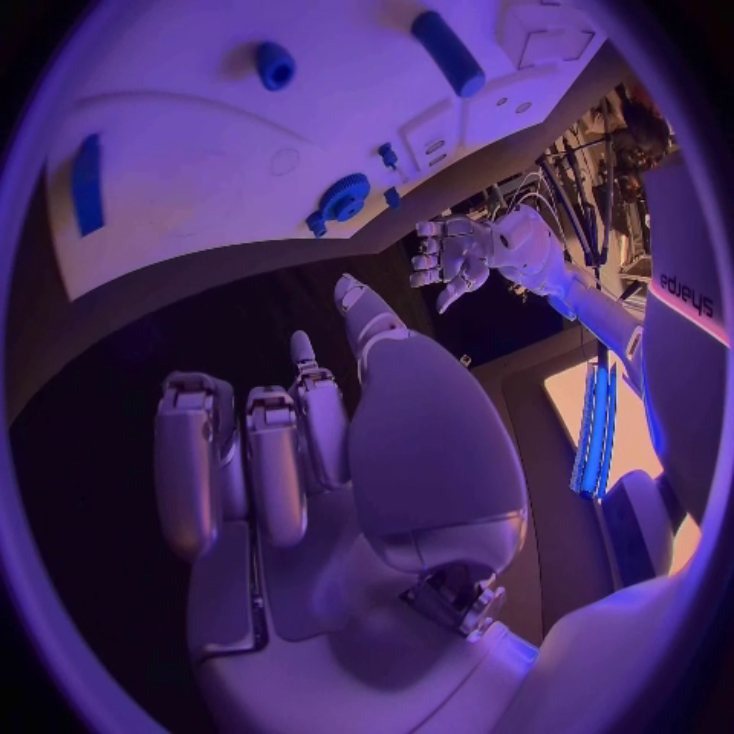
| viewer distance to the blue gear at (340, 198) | 18.5 centimetres |
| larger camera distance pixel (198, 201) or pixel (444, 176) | Pixel (444, 176) |
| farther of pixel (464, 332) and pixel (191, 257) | Pixel (464, 332) |
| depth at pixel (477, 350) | 293.9 centimetres |
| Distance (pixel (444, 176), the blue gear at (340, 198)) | 24.0 centimetres |
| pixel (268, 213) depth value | 15.7 centimetres |
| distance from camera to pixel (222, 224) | 12.6 centimetres |
